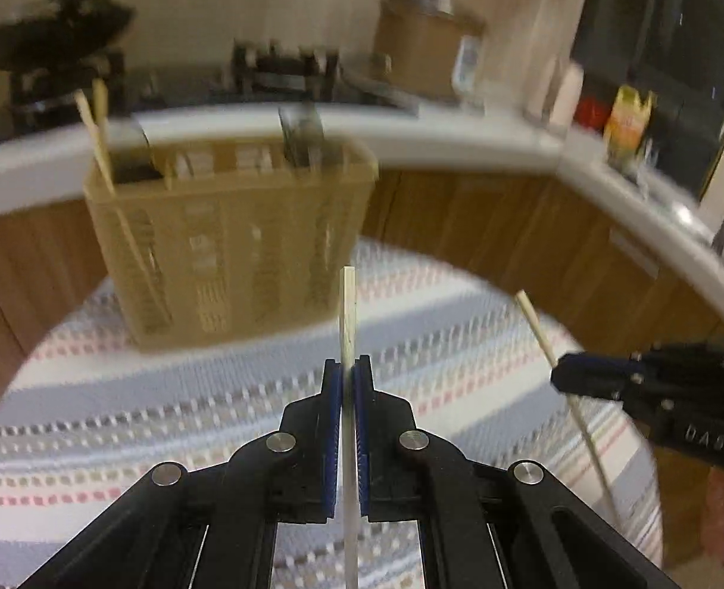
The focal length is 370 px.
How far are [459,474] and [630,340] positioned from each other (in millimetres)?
843

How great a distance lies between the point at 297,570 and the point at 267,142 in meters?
0.293

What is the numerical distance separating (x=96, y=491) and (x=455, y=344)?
1.029ft

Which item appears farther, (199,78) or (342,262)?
(199,78)

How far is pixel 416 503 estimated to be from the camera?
6.7cm

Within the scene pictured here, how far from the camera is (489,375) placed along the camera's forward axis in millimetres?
306

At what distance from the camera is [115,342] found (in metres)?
0.248

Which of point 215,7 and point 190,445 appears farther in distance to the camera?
point 215,7

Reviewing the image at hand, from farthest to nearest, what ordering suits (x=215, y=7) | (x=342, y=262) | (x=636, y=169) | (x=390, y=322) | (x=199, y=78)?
(x=636, y=169), (x=215, y=7), (x=199, y=78), (x=390, y=322), (x=342, y=262)

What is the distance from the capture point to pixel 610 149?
96.1 cm

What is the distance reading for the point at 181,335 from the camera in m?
0.260

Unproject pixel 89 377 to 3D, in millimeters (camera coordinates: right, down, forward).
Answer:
(-208, 67, 219)

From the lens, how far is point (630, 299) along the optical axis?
0.652m

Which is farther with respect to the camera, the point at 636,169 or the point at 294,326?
the point at 636,169

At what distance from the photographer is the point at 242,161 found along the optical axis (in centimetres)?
25.6

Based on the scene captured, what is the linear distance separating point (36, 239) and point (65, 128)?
0.132m

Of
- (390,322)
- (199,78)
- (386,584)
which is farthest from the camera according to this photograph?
(199,78)

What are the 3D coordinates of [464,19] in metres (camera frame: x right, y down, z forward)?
(0.229, -0.592, 0.608)

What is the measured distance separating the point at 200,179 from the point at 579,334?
88.9 centimetres

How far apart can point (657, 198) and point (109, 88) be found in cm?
122.7

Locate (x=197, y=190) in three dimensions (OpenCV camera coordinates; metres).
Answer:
(-0.093, -0.059, 0.187)

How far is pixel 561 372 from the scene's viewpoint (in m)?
0.184

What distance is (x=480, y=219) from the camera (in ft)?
2.405
